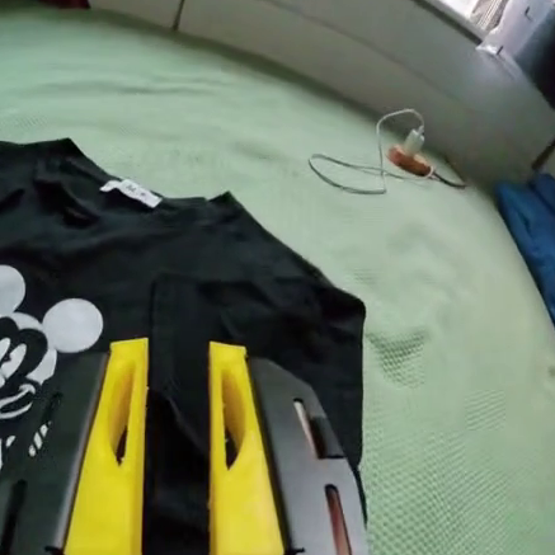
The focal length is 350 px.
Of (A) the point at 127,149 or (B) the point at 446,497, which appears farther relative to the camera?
(A) the point at 127,149

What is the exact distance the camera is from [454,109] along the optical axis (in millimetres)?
1141

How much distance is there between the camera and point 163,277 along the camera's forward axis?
0.283m

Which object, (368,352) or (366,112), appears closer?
(368,352)

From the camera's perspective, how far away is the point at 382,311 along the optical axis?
0.402 m

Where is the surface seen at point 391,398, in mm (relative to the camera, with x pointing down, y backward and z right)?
(106, -317, 111)

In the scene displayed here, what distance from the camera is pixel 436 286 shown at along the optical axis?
1.679 ft

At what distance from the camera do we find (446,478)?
0.286 meters

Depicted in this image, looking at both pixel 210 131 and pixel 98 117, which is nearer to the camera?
pixel 98 117

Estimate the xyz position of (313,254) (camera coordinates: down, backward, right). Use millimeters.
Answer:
(-27, -417, 41)

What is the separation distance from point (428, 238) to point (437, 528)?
482 mm

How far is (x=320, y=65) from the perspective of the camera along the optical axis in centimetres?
112.6

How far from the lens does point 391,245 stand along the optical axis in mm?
529

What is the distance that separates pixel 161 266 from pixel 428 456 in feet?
0.970

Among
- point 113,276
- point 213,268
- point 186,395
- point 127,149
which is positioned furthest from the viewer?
point 127,149

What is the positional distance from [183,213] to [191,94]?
0.445m

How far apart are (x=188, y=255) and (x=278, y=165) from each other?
11.94 inches

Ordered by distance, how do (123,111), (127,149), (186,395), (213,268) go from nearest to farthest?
(186,395)
(213,268)
(127,149)
(123,111)

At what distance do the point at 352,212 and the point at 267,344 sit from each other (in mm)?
332

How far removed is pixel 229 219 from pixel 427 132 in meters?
1.125

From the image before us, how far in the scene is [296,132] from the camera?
2.291 ft

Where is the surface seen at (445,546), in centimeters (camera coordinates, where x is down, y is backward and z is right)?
(21.5, -23.7, 16.2)

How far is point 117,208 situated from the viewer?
320 mm
